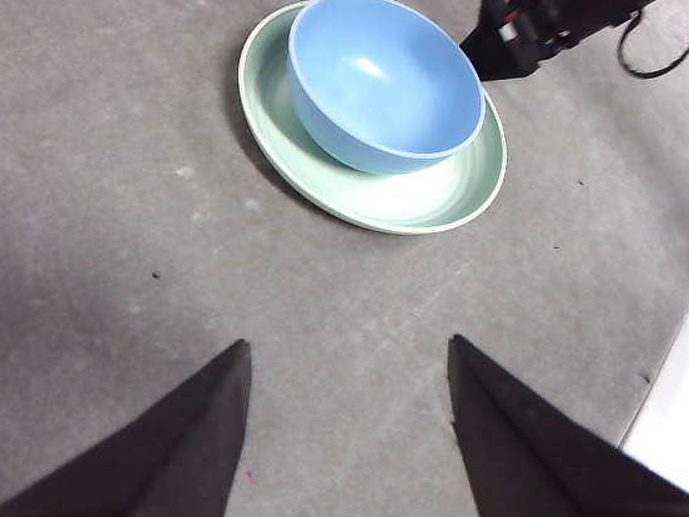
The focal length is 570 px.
1. How far do the fingertips need to slide left or right to match up with the green plate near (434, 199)? Report lengths in millimeters. Answer in JSON. Positive means right.
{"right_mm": 58}
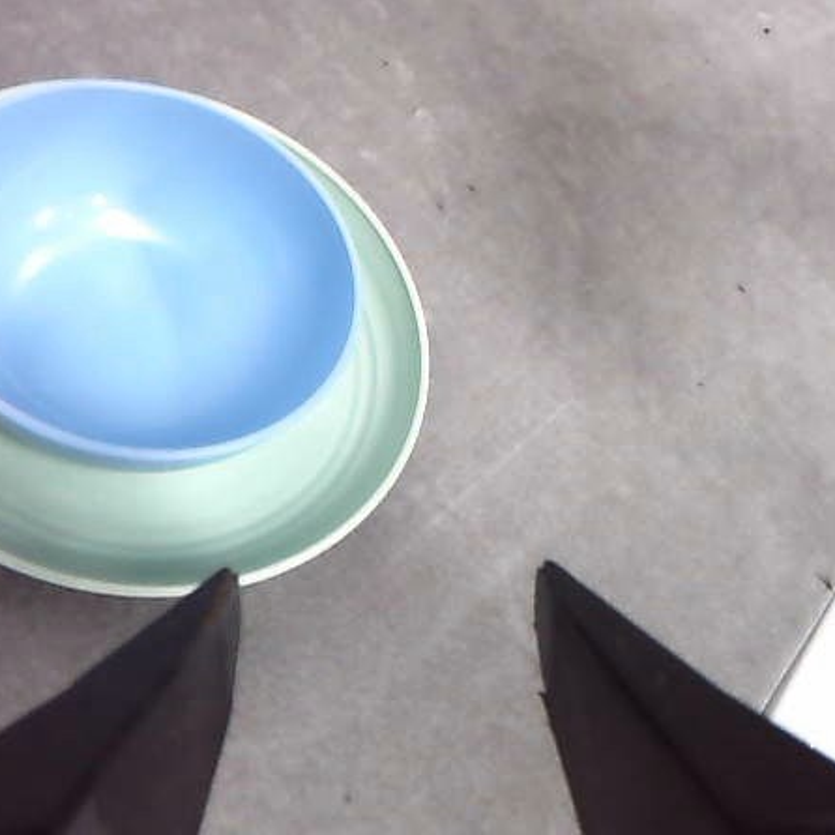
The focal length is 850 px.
2. How far do the fingertips need to slide left or right to match up with the bowl near (128, 268)? Report lengths in millimeters. Answer in JSON. Positive means right.
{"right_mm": -100}
